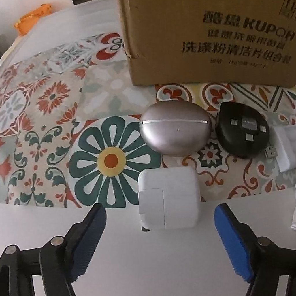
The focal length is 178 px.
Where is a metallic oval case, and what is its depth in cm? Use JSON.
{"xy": [176, 131], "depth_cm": 13.7}
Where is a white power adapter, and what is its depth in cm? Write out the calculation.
Location: (169, 197)
Edge pixels: (138, 200), (200, 196)
Apparent size = √((200 - 138)² + (200 - 196)²) = 62 px
True size ≈ 4.2 cm
Distance = focal length × true size / apparent size = 178 × 4.2 / 62 = 12.1 cm
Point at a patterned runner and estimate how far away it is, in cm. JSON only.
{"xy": [52, 125], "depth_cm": 17.6}
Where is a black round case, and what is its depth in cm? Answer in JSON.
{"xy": [242, 133], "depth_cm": 13.8}
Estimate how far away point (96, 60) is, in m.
0.21
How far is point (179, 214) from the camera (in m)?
0.11
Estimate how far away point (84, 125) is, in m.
0.17
